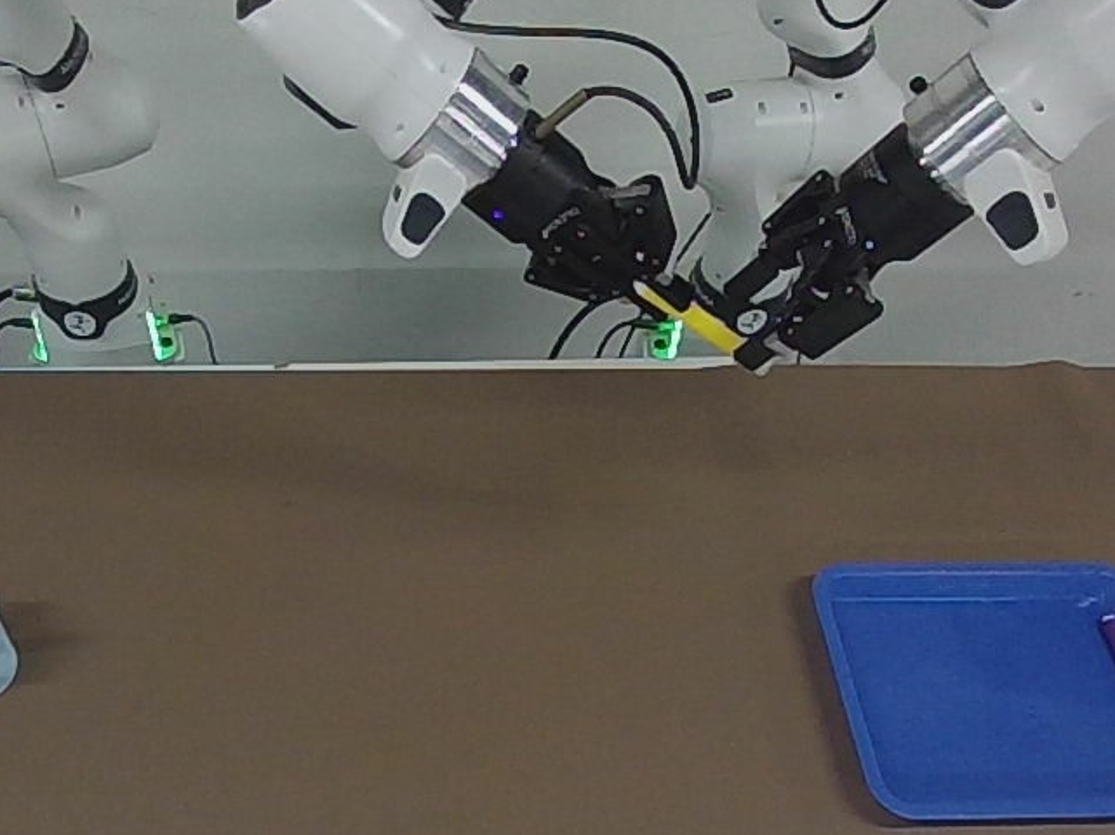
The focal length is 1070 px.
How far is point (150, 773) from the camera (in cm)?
94.6
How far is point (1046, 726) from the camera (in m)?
0.99
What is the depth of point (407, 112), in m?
0.65
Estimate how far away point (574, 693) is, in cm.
99.7
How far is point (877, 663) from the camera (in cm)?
101.8
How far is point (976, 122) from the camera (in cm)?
62.1
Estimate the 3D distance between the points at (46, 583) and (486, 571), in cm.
43.9
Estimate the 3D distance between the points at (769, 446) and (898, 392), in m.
0.19
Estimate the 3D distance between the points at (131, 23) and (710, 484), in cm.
107.8
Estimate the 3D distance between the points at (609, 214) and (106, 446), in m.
0.67
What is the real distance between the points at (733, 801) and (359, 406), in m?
0.59
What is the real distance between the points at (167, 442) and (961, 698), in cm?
84.2
